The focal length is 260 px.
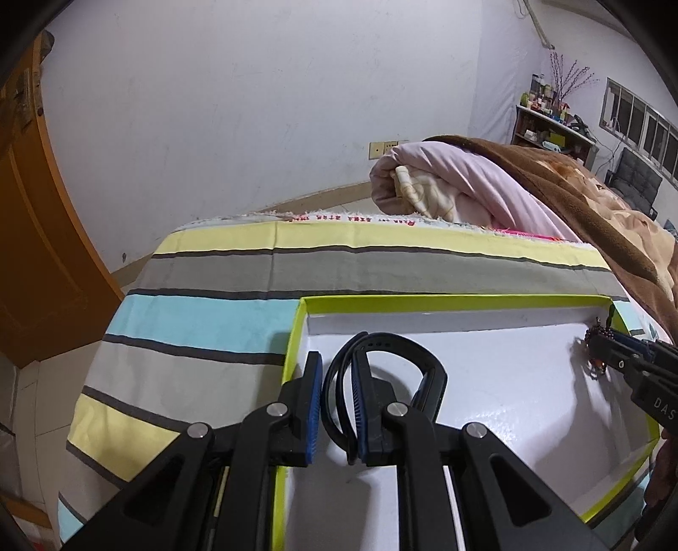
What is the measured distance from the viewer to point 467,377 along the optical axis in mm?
138

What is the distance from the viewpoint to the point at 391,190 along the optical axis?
20.98 inches

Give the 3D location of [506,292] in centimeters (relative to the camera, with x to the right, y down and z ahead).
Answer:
(14.5, 0.1, 18.6)

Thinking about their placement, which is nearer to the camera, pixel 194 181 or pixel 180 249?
pixel 180 249

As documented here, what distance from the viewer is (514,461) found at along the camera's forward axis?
0.05 metres

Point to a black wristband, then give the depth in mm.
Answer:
(396, 352), 134 mm

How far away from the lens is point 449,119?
117.3 centimetres

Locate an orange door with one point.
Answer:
(34, 233)

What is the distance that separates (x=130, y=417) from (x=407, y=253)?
0.24 meters

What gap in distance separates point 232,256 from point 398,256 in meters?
0.14

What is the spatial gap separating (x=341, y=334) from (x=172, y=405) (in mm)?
117

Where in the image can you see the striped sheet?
(212, 318)

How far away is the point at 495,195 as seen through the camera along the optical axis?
1.212 ft

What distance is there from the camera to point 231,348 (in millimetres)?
156

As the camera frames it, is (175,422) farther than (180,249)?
No

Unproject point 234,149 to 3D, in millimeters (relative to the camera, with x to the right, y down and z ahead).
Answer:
(-387, -546, 845)

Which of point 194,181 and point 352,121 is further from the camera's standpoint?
point 352,121

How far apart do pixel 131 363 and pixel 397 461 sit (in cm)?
18.2

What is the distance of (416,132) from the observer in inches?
45.29

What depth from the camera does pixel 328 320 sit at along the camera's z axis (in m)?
0.15
